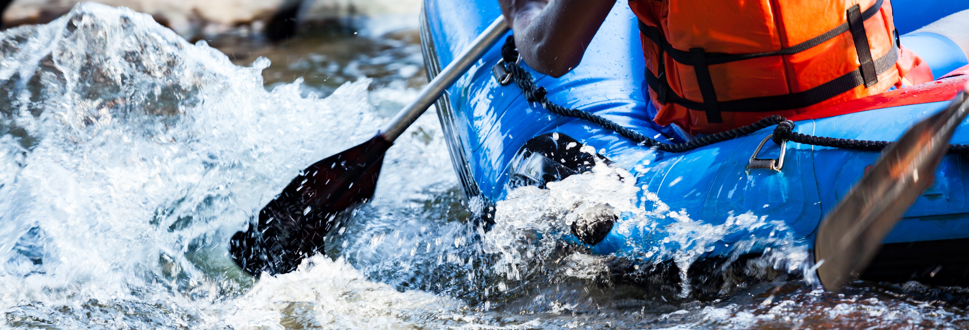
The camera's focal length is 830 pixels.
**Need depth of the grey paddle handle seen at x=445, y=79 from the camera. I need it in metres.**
Estimated at 1.763 metres.

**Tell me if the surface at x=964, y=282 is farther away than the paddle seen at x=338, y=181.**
no

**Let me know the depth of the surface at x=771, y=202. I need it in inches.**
44.1 inches from the camera.

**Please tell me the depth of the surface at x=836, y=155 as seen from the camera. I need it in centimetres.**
I'd estimate 108.9 centimetres.

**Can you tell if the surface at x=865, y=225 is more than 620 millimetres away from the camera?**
yes

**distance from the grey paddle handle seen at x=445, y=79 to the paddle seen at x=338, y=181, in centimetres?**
Straight line: 31.1 centimetres.

